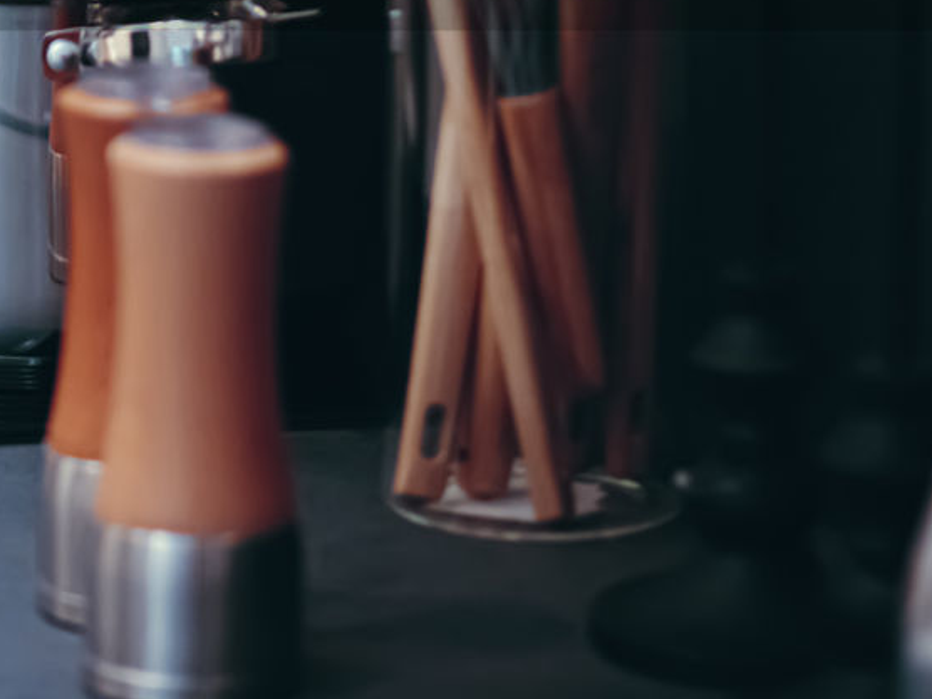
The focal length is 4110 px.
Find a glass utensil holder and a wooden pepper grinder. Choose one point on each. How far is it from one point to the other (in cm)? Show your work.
Glass utensil holder: at (527, 193), depth ≈ 130.0 cm
Wooden pepper grinder: at (91, 309), depth ≈ 126.1 cm
Offset across the image ≈ 14.4 cm
Depth offset = 130.0 - 126.1 = 3.9 cm
Distance = √(offset across the image² + depth offset²) = √(14.4² + 3.9²) = 14.9 cm
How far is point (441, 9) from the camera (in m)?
1.30
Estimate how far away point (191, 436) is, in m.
1.20
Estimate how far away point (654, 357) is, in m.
1.31
